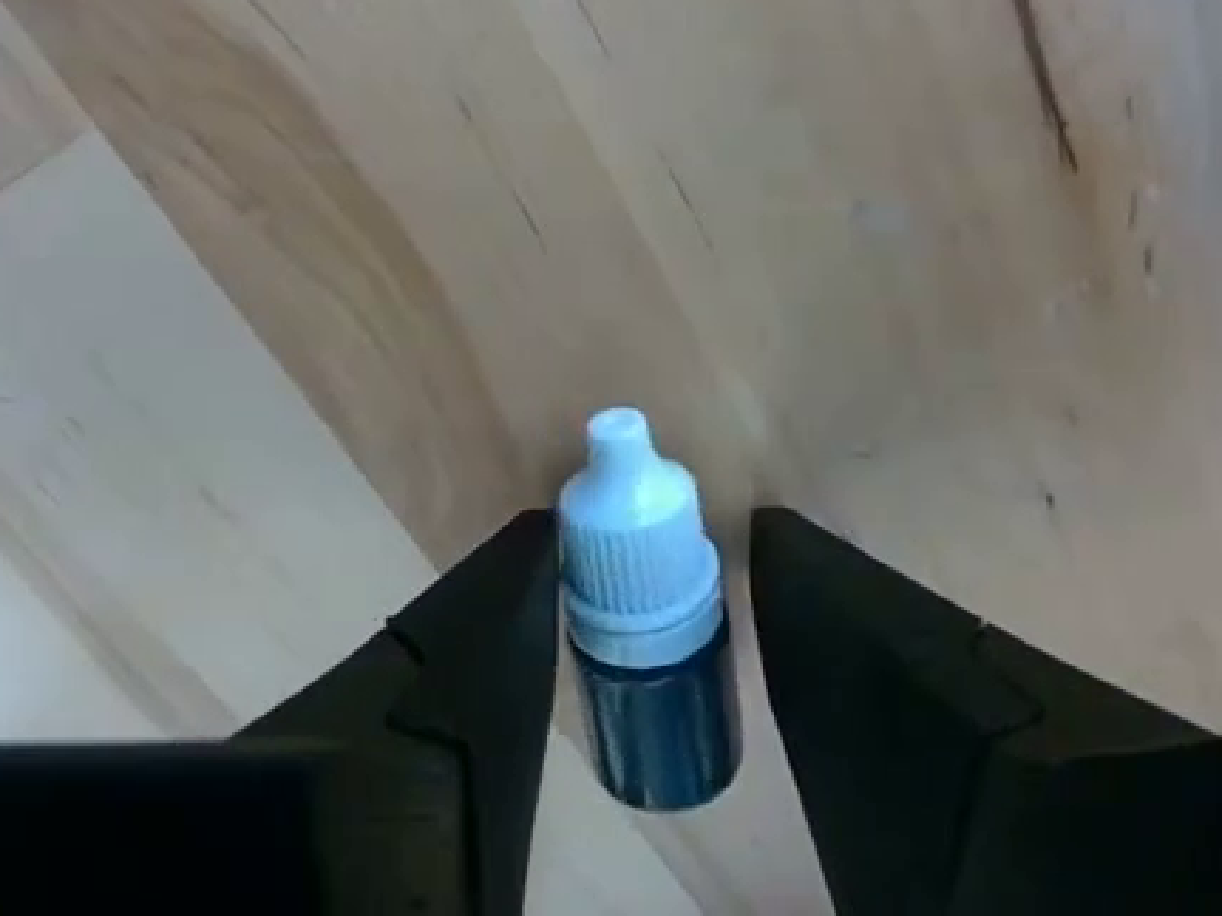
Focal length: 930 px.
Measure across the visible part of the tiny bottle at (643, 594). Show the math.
Actual span ≈ 4.8 cm
Edges: (618, 408), (672, 810)
Apparent span = √((672 - 618)² + (810 - 408)²) = 406 px
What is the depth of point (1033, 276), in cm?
9.0
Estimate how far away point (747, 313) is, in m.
0.095
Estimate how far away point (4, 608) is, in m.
0.133
